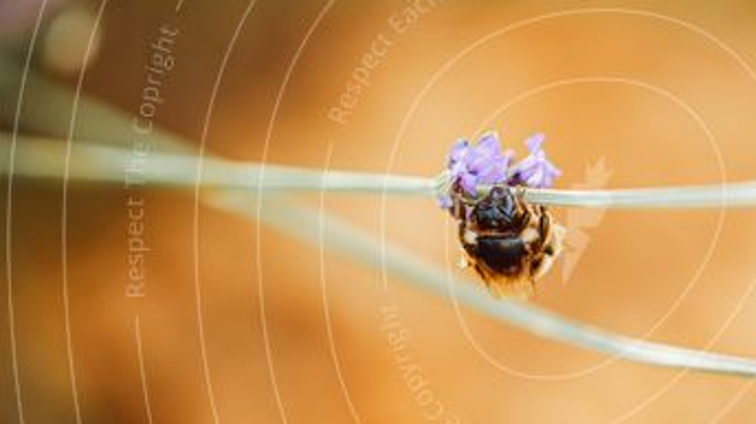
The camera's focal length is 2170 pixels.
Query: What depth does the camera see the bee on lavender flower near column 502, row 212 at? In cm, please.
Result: about 24.1 cm
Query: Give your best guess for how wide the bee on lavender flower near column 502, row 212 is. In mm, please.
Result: about 13 mm
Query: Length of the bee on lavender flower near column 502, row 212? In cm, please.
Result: about 1.8 cm
